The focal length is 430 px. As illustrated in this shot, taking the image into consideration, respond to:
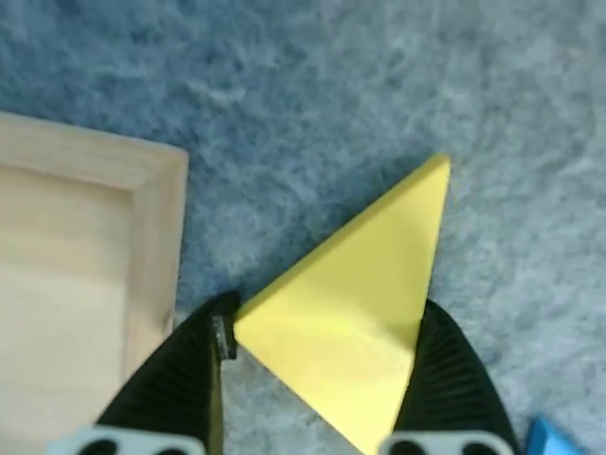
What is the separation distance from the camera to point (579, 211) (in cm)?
10.6

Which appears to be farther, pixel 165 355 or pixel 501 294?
pixel 501 294

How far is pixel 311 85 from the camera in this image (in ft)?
0.314

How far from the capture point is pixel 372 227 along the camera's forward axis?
0.321 ft

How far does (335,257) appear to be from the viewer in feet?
0.330

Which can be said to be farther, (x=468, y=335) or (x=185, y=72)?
(x=468, y=335)

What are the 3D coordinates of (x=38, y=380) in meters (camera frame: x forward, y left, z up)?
(0.126, 0.081, -0.045)

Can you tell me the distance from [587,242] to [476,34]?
0.195 ft

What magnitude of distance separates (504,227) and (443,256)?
16 millimetres

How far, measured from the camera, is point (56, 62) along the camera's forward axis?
9.4cm

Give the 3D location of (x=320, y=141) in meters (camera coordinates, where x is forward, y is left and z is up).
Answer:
(0.100, -0.001, 0.020)

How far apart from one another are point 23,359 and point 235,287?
66mm

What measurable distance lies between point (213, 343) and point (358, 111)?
0.207ft

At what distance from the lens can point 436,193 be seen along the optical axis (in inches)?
3.74

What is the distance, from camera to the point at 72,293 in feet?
0.375

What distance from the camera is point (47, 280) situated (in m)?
0.113

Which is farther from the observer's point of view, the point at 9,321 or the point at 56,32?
the point at 9,321
